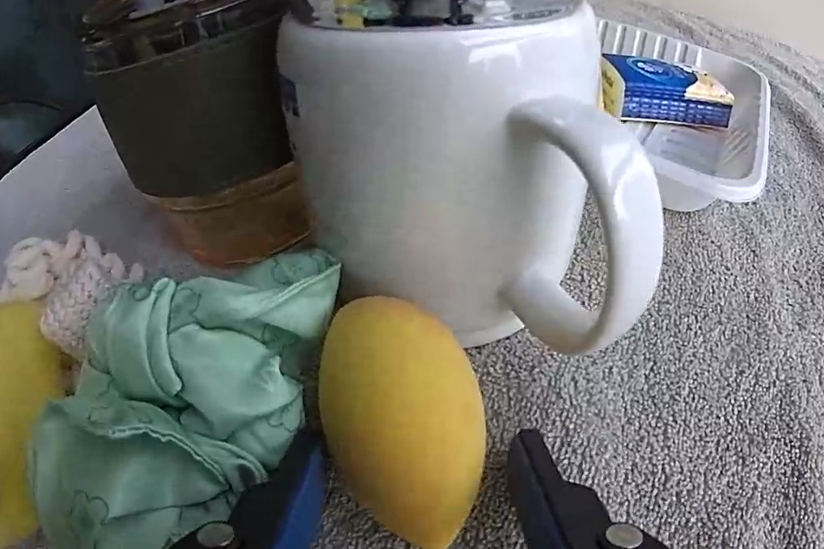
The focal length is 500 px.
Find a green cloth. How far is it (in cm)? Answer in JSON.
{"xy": [171, 385], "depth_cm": 9.8}
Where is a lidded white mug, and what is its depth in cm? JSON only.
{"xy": [439, 158], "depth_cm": 10.2}
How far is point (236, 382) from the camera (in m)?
0.105
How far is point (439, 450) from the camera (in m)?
0.099
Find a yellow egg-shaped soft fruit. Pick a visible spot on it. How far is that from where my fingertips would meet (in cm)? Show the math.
Where the fingertips would meet: at (419, 452), depth ≈ 12.9 cm
Yellow egg-shaped soft fruit: at (403, 419), depth ≈ 10.1 cm
Ahead = object depth − fingertip depth = 10.1 − 12.9 = -2.8 cm
Right of the fingertips ≈ -0.4 cm
Down from the fingertips ≈ -1.5 cm
Straight-line distance = √(ahead² + right² + down²) = √((-2.8)² + (-0.4)² + (-1.5)²) = 3.2 cm
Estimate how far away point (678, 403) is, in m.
0.135
